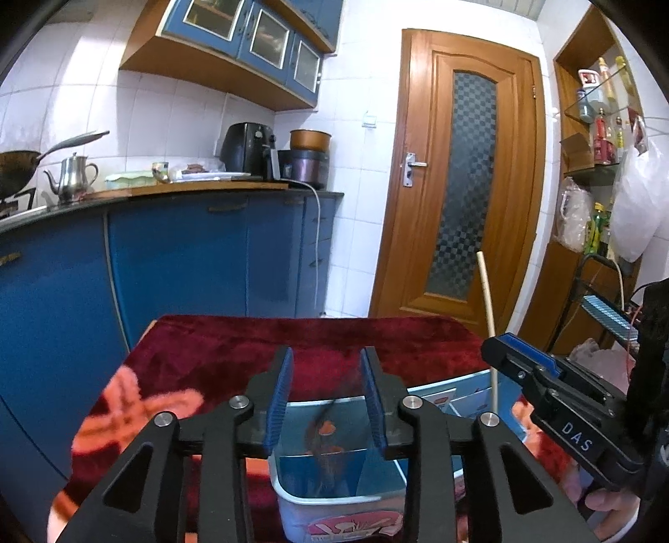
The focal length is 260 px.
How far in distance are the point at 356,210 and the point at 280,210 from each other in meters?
0.619

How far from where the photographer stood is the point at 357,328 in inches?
16.37

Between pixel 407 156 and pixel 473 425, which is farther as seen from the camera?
pixel 407 156

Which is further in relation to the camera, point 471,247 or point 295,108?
point 295,108

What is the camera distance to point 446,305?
4.398ft

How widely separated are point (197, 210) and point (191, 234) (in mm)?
63

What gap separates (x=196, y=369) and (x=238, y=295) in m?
0.599

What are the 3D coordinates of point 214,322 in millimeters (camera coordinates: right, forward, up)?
(-177, 370, -56)

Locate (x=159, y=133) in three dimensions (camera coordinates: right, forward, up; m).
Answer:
(-0.710, 0.770, 0.644)

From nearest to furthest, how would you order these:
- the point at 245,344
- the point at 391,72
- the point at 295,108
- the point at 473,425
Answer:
the point at 473,425, the point at 245,344, the point at 391,72, the point at 295,108

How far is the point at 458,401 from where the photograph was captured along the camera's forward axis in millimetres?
163

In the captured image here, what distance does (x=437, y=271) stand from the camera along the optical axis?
51.73 inches

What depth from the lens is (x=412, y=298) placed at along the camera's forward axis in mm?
1391

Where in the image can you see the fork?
[324, 439]

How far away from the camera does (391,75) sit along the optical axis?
107.7cm

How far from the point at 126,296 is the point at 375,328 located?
0.526 m

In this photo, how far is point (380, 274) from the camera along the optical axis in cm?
142.5

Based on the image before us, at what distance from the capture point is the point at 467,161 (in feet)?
3.520
